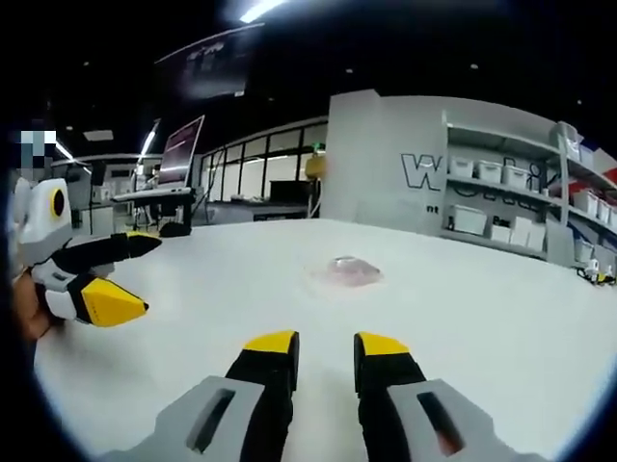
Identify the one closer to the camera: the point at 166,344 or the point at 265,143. The closer one is the point at 166,344.
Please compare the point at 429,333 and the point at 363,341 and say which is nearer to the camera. Going with the point at 363,341.
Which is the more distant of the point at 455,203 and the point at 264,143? The point at 264,143, I'd say.
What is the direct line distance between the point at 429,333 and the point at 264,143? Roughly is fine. I get 483 cm.
